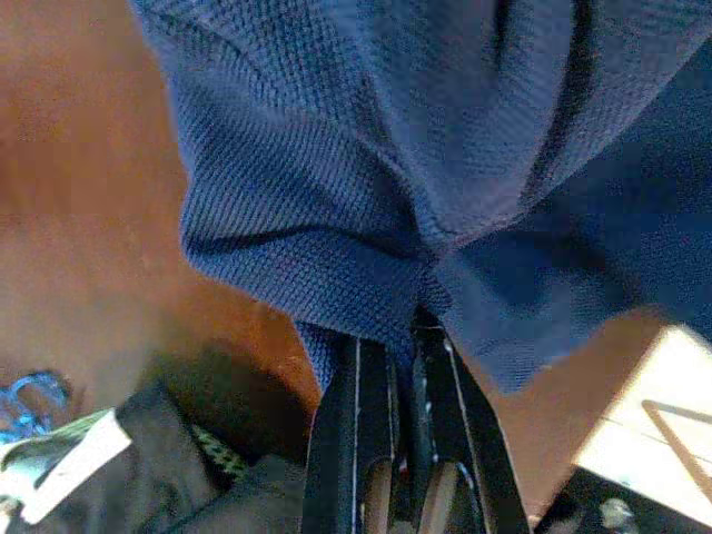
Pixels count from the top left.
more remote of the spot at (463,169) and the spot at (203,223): the spot at (203,223)
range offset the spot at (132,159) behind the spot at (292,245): 0.125 m
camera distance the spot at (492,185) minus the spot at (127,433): -0.160 m
